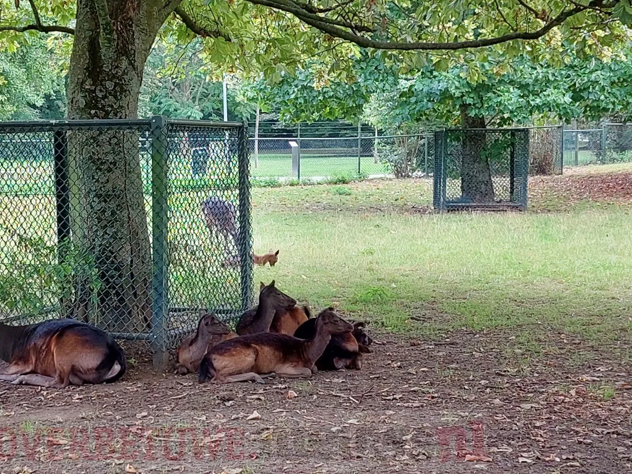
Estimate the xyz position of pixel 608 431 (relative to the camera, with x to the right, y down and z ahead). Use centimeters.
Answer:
(160, 107, 541)

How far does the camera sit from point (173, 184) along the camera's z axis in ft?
22.3

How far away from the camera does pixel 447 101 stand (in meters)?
18.5

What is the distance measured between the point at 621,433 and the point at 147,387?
2964mm

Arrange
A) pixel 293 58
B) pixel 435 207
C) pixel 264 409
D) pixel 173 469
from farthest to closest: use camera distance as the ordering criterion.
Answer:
pixel 435 207 → pixel 293 58 → pixel 264 409 → pixel 173 469

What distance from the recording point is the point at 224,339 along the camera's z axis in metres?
6.74

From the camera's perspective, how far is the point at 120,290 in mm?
7162

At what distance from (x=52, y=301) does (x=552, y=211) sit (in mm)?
13506

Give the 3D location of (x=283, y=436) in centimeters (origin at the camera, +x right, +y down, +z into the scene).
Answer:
(-18, 109, 522)

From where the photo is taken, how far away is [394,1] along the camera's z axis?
1128cm

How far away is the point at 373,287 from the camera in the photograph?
1046 centimetres

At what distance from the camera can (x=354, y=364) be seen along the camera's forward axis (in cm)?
694

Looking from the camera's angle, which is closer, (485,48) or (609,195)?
(485,48)

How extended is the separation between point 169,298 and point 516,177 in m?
13.6

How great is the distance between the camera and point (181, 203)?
6.89 meters

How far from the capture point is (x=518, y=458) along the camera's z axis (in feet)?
16.1

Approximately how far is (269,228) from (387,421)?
11053 mm

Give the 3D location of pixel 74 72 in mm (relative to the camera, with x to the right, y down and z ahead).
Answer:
(-1858, -1271, 7299)

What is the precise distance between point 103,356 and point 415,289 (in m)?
4.80

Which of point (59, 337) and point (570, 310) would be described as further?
point (570, 310)

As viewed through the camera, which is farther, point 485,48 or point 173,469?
point 485,48

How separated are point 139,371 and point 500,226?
1027 centimetres

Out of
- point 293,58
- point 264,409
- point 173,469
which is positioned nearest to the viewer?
point 173,469
